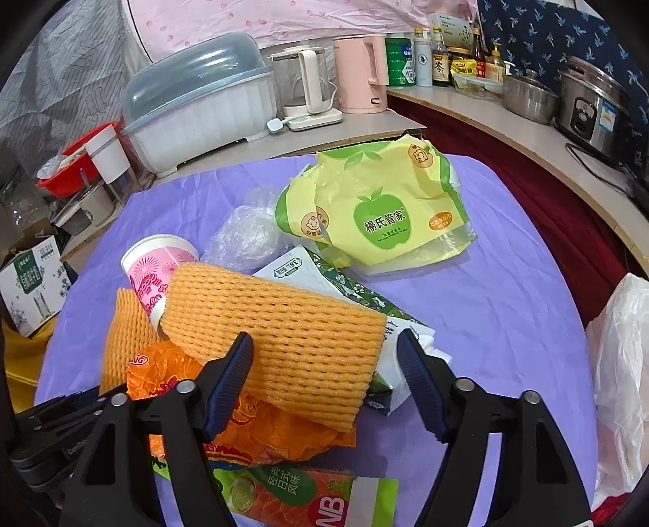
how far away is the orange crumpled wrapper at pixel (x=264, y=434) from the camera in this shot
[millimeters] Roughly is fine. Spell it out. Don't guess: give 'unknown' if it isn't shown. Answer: One hundred one millimetres.
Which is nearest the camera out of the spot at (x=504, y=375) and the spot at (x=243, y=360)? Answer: The spot at (x=243, y=360).
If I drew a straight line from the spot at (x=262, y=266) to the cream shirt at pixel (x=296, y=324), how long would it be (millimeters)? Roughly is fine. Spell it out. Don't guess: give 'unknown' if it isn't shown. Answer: unknown
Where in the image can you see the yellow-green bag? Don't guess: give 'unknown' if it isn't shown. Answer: (x=385, y=214)
